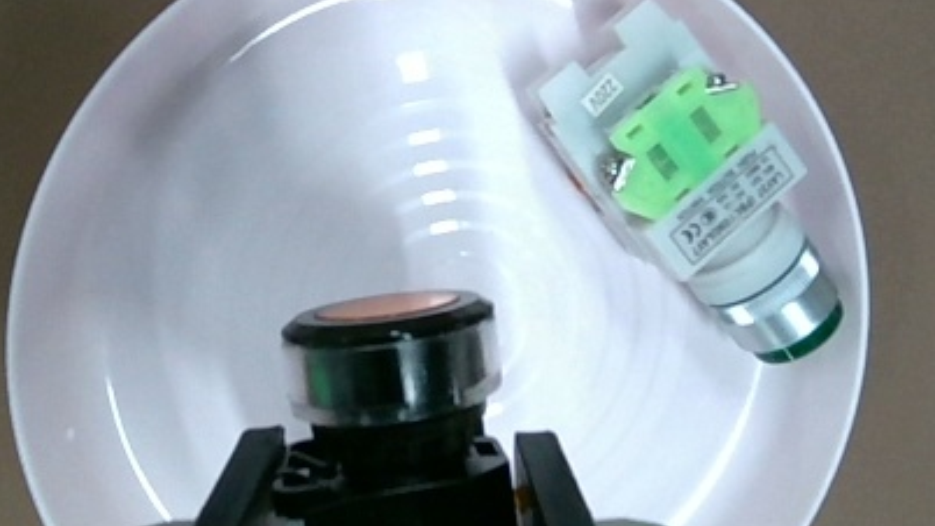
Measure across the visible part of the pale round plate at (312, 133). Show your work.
Actual size ≈ 17.6 cm
Opposite edges: (23, 239), (861, 236)
Size in the image = √((861 - 23)² + (239 - 236)²) = 838 px
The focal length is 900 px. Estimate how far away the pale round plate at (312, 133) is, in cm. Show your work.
Distance = focal length × actual size / size in the image = 900 × 17.6 / 838 = 18.9 cm
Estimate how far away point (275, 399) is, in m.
0.197
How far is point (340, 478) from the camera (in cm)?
13.9
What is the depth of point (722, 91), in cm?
18.4
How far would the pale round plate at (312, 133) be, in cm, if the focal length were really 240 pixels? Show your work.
Distance = focal length × actual size / size in the image = 240 × 17.6 / 838 = 5.0 cm
